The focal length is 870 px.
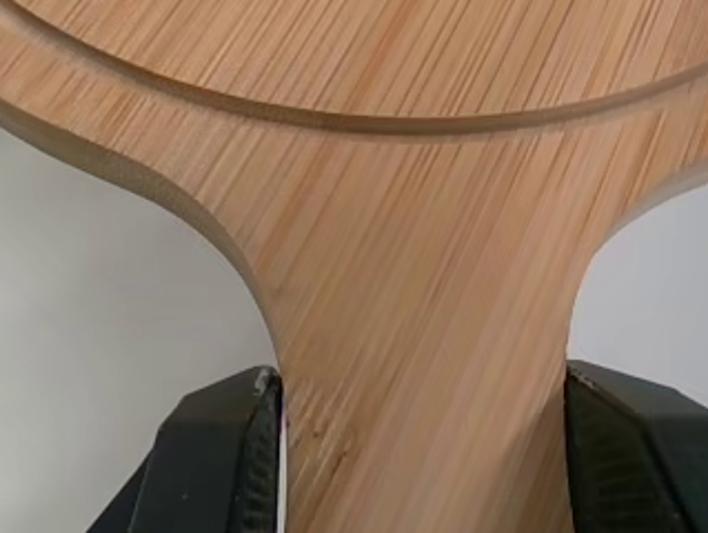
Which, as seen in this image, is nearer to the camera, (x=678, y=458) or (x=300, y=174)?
(x=678, y=458)

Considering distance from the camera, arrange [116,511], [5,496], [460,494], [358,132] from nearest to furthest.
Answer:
[116,511] < [460,494] < [358,132] < [5,496]

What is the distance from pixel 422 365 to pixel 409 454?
10 mm

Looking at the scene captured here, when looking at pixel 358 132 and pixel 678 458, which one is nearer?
pixel 678 458

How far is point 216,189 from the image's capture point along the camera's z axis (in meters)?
0.105

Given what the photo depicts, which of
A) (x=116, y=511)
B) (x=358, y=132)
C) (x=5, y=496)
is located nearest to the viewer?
(x=116, y=511)

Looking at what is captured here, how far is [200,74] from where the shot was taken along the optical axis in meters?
0.111

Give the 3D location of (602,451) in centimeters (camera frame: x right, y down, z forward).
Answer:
(2.3, 1.8, 8.2)

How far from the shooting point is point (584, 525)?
0.280 feet

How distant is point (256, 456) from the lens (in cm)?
7.8

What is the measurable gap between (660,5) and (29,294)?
6.85 inches

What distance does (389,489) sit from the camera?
8.9cm

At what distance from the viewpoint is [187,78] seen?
0.111m

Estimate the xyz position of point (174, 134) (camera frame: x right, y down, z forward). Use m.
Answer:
(-0.022, -0.016, 0.108)

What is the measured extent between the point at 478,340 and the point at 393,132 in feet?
0.099

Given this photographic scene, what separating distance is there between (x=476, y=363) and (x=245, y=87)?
0.045 m

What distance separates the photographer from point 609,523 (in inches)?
3.11

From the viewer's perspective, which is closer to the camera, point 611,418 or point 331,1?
point 611,418

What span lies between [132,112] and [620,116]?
0.201ft

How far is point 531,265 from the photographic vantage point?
0.332ft

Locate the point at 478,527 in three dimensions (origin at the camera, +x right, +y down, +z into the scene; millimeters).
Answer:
(13, 27, 88)

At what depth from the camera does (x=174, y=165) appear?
107 millimetres

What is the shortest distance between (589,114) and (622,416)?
4.6cm
